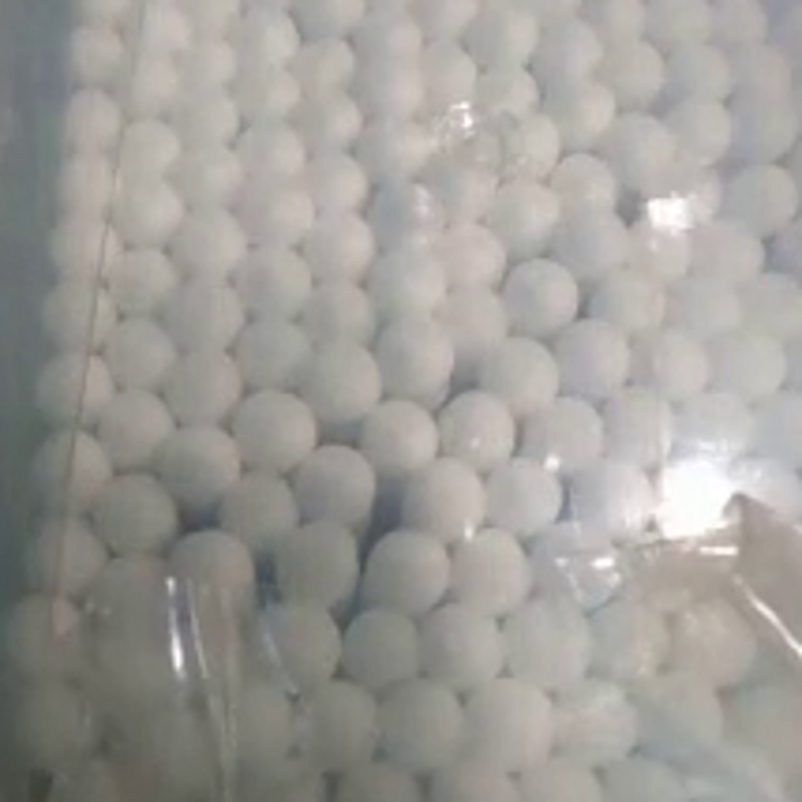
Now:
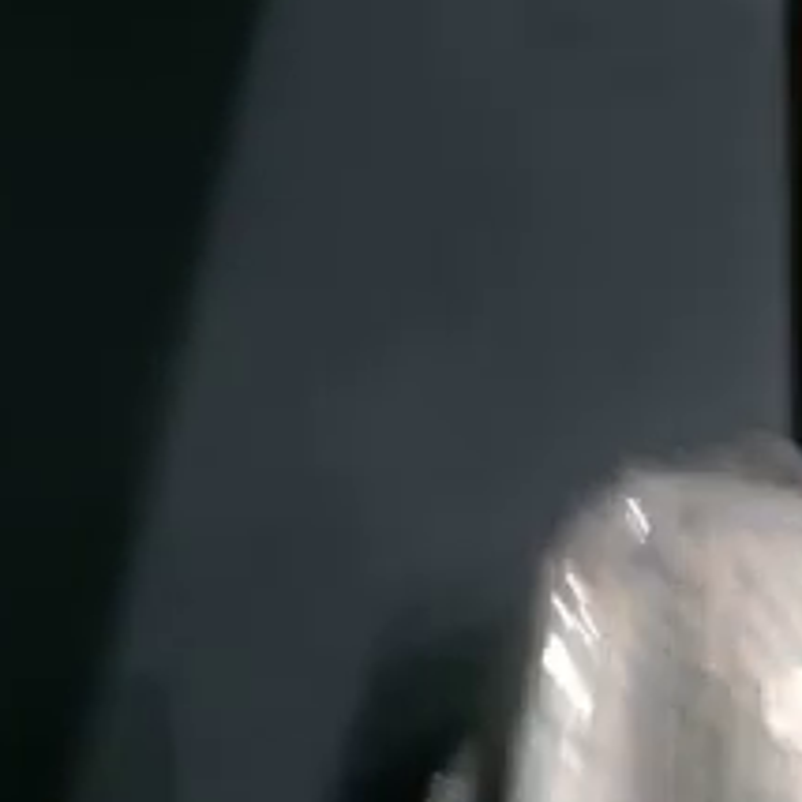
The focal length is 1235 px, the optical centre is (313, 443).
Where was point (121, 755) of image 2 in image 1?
out of view
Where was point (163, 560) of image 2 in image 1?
out of view
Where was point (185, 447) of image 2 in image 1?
out of view
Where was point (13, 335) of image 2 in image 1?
out of view
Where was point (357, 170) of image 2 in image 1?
out of view
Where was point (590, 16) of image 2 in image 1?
out of view
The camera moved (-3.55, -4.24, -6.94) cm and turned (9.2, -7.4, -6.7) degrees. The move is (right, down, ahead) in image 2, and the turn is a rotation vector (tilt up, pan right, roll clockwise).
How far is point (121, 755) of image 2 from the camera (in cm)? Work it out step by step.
Same point in image 1: out of view, so can't triangulate
Depth by eye ~ 24.1 cm
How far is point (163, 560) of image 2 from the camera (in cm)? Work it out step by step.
Same point in image 1: out of view, so can't triangulate
Depth by eye ~ 25.9 cm
